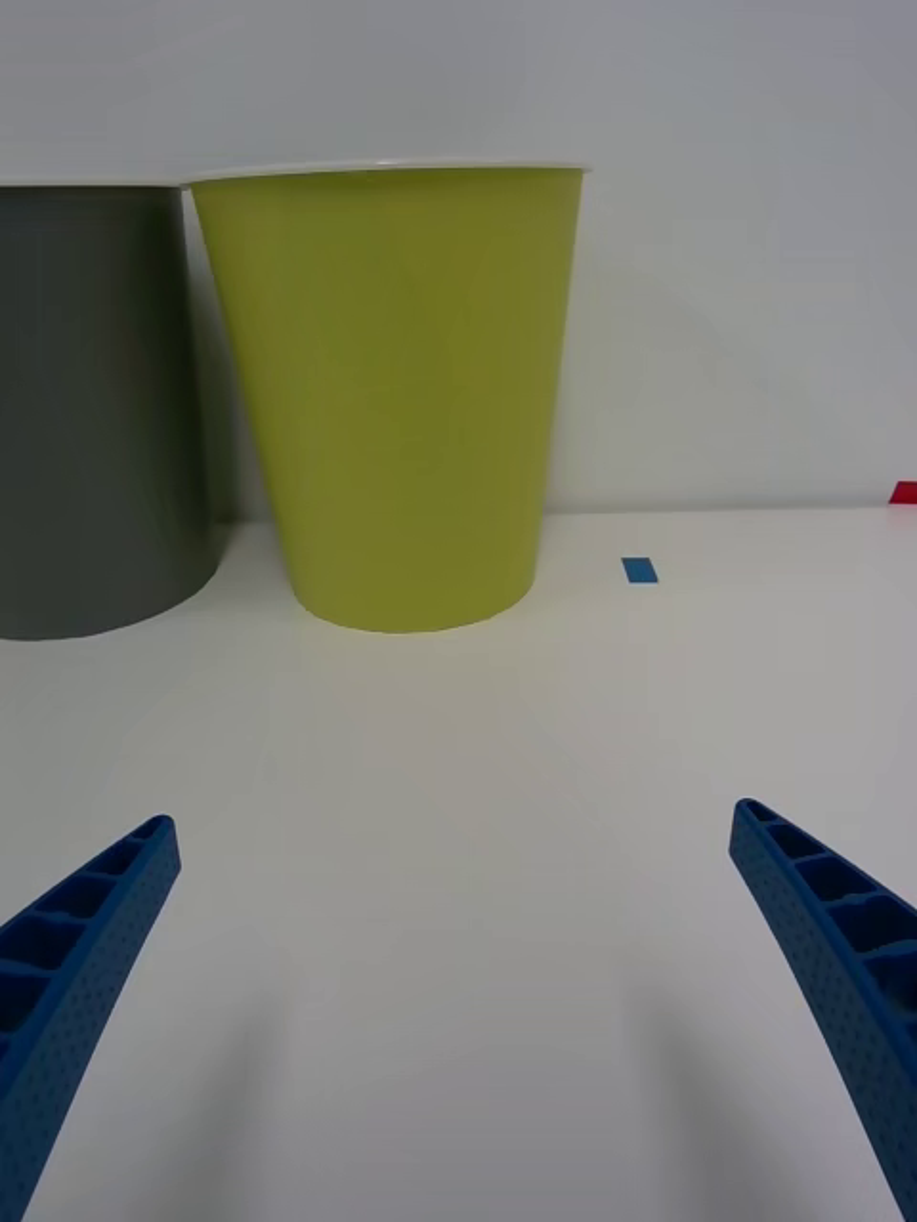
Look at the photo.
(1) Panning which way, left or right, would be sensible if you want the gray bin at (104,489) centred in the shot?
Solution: left
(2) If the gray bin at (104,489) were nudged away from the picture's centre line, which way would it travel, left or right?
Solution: left
